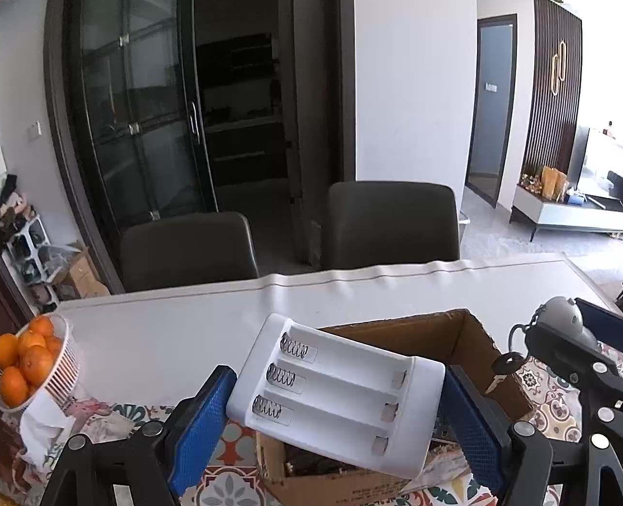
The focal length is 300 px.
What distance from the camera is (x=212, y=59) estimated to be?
268.0 centimetres

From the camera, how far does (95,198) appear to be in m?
1.39

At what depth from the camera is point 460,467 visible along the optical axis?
0.679 feet

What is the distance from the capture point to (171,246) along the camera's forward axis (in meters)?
0.66

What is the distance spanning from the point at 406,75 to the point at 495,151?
2945 millimetres

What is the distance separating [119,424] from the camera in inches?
12.13

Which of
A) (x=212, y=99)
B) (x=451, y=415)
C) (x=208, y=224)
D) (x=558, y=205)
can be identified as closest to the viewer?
(x=451, y=415)

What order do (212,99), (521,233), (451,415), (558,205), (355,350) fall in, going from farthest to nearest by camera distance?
(212,99) > (521,233) > (558,205) > (355,350) > (451,415)

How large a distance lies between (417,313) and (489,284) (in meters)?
0.20

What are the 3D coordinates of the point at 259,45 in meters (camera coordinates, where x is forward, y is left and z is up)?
(2.627, 0.611, 2.282)

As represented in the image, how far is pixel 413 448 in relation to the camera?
81 millimetres

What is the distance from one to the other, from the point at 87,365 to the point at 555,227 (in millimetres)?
3120

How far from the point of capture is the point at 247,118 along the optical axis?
3.03m

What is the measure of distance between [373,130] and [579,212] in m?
2.28

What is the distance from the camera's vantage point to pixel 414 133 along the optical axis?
1.28 m

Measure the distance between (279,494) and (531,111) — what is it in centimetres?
295.4

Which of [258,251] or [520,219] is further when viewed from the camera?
[520,219]

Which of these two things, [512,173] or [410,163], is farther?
[512,173]

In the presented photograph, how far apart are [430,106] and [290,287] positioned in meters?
1.16

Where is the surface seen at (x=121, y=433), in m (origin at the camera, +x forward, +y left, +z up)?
(0.303, 0.285, -0.245)

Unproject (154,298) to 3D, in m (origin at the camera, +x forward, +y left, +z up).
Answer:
(0.602, 0.358, -0.092)

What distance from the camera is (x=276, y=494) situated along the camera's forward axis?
180mm

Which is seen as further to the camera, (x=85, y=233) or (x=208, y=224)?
(x=85, y=233)
